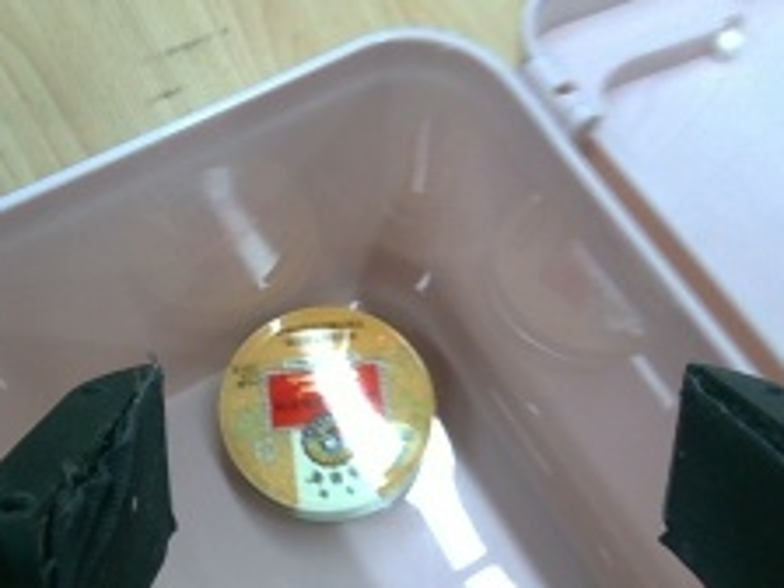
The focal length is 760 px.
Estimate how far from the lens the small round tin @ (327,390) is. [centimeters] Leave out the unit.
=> 24.5
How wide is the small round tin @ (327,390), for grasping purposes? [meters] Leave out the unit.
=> 0.067
